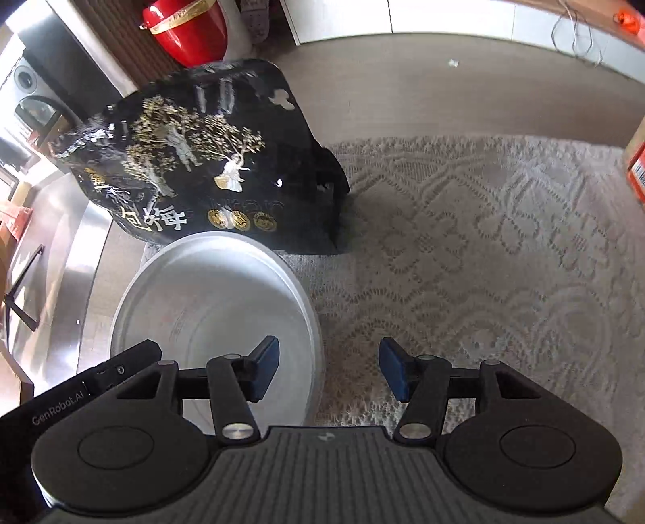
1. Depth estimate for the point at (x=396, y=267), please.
8.6 inches
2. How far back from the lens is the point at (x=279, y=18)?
44.2 inches
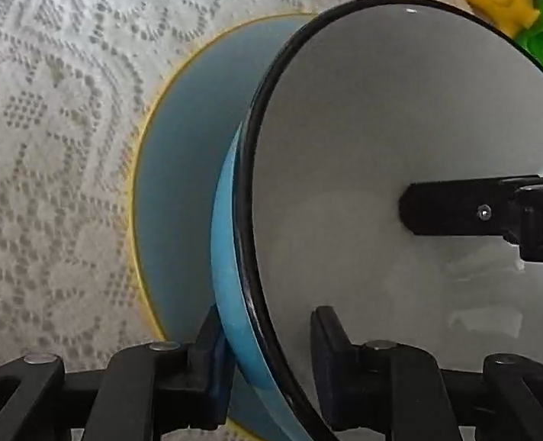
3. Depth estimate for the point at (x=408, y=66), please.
6.4 inches
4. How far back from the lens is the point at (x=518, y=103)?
6.6 inches
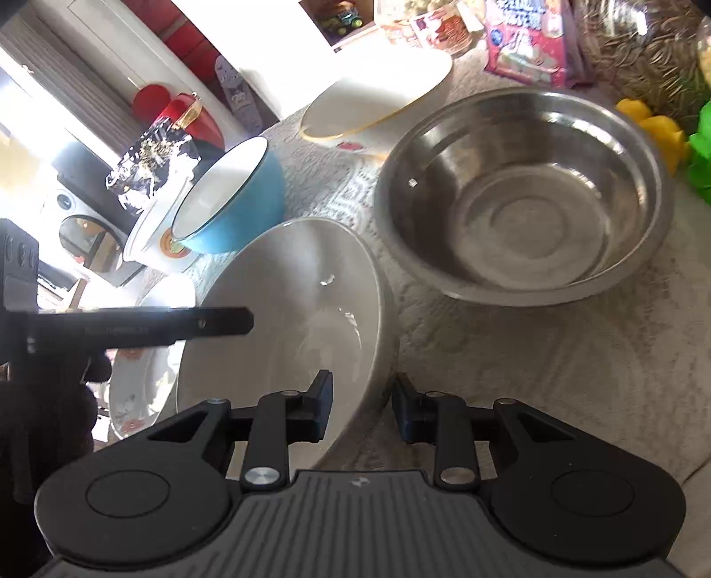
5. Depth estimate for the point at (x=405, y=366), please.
7.5 inches
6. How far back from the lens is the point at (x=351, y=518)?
1.8 inches
